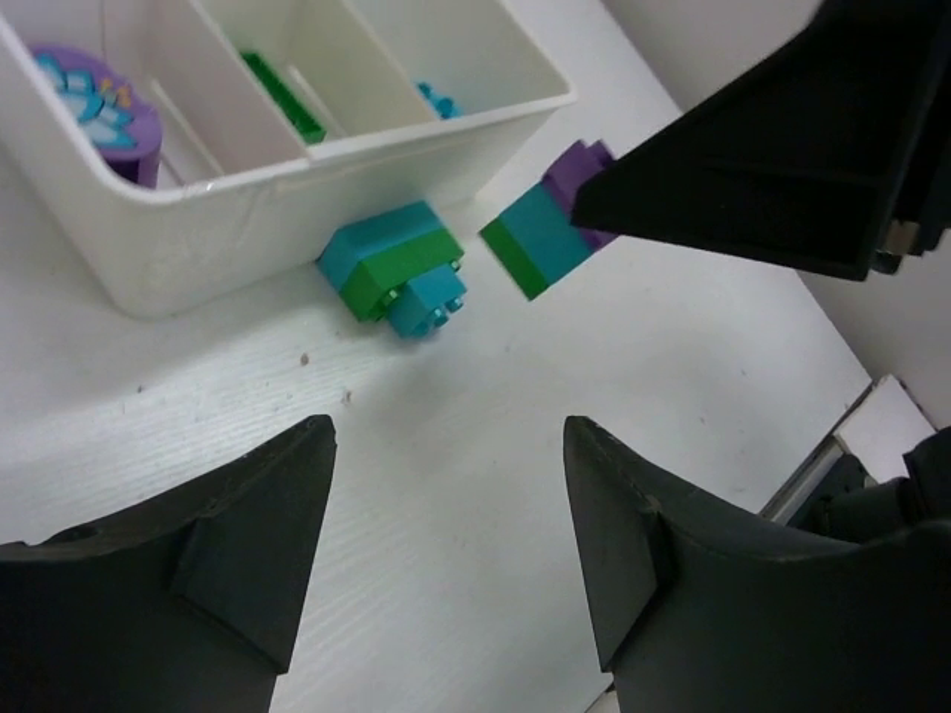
Must the end effector translate rightward to align with the white tray @ 248,201?
No.
What's the left-right separation from the fingertips to the green brick @ 510,253?
I'd say 0.018 metres right.
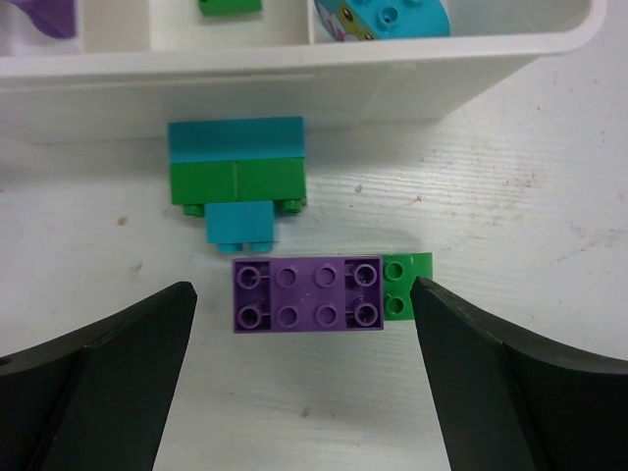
Must the end effector translate rightward to align with the purple sloped brick @ 363,270?
Yes.
What's the left-right separation from the fingertips to the green brick @ 402,267?
I'd say 0.046 metres right.
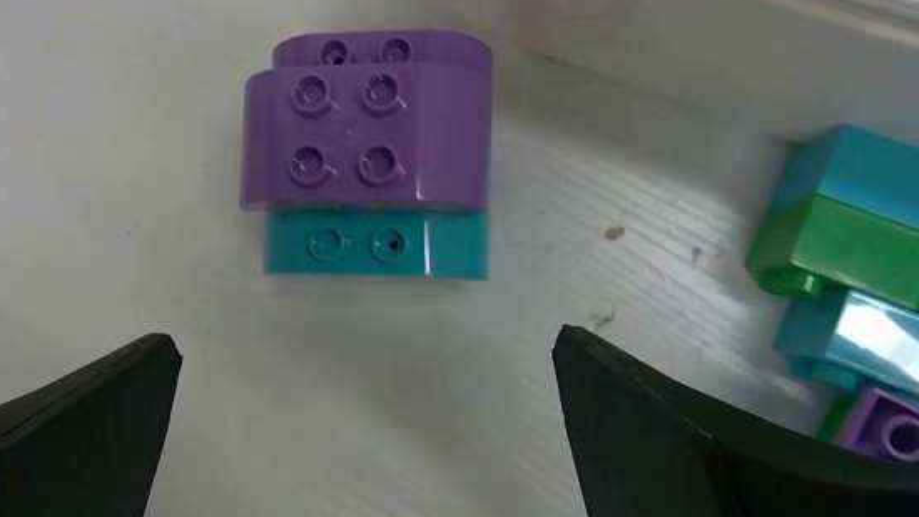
Must the end effector translate rightward to align with the green brick @ 816,245?
Yes.
What's the left-right separation from the fingertips to the teal rounded brick @ 423,245?
I'd say 0.014 metres right.
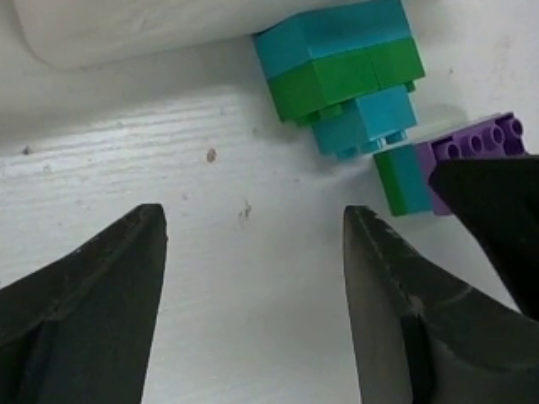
Must the end effector translate rightward to align with the green brick @ 309,95?
Yes.
